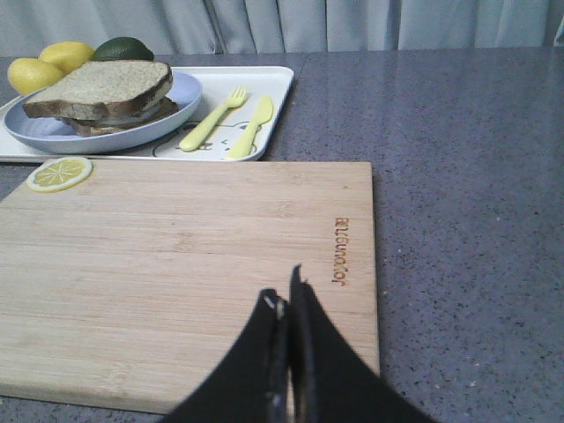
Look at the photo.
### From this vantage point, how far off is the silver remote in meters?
Silver remote not found

### At which pixel can you see the fork, and how far away, in meters?
(212, 119), 0.512m

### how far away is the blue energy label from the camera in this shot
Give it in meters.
Can't see any blue energy label

